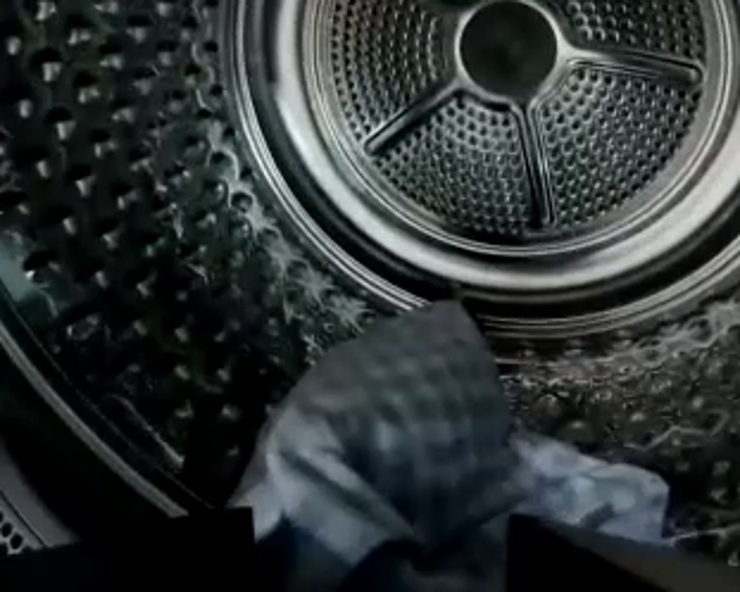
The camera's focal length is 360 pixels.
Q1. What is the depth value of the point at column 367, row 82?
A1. 37.1 cm

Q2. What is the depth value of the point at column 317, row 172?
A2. 41.4 cm

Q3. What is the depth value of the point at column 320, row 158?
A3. 41.0 cm

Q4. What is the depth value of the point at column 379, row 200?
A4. 41.6 cm

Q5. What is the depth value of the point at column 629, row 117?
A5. 28.2 cm

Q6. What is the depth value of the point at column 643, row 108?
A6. 27.1 cm

